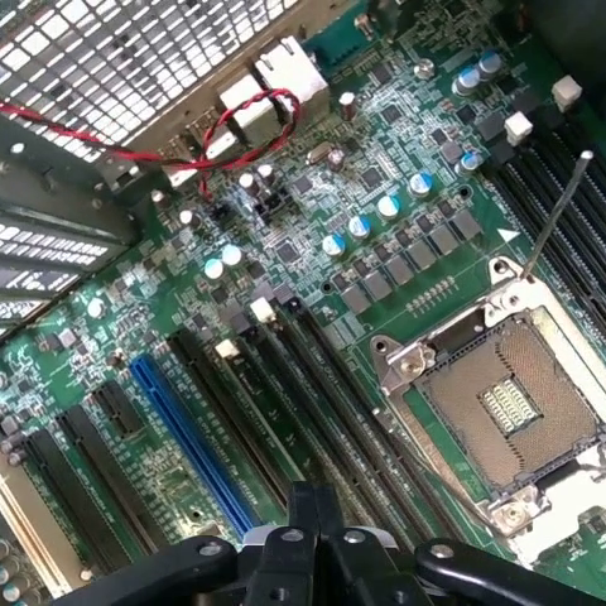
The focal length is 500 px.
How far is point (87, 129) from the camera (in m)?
0.16
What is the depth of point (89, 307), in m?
0.22
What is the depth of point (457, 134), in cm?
19.8
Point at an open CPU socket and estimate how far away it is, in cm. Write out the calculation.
Position in the image: (513, 404)
Edges: (438, 471), (600, 355)
Size in pixels = sqrt((600 - 438)**2 + (471 - 355)**2) = 199 px
Actual size ~ 7.8 cm
Distance = focal length * actual size / size in pixels = 500 * 7.8 / 199 = 19.6 cm
